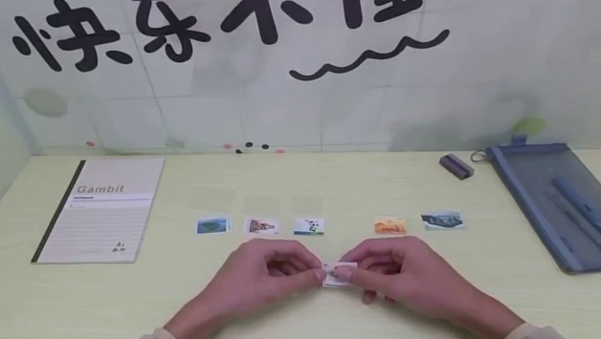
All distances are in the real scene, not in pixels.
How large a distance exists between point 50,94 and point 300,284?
0.459 meters

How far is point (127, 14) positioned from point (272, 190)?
0.332m

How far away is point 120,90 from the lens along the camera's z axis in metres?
0.603

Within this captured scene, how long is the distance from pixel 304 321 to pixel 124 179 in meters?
0.364

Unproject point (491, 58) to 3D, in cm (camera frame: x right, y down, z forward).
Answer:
(23.7, -15.5, 57.2)

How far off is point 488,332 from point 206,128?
0.452 meters

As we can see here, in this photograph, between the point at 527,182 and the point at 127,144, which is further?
the point at 127,144

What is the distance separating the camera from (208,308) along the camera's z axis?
46.5 centimetres

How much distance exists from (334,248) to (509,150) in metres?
0.306

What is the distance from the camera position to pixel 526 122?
0.651m

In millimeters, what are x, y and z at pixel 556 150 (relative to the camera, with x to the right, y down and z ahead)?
(360, -33, 671)

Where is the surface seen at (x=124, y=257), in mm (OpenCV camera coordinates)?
(-229, 127, 571)

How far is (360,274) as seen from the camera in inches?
20.07

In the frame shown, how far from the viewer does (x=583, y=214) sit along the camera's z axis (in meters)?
0.594

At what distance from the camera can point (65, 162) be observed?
69.9 cm

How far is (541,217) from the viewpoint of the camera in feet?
1.948

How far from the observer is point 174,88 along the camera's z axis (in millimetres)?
597

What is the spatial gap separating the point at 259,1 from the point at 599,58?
418 millimetres

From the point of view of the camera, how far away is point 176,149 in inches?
27.89
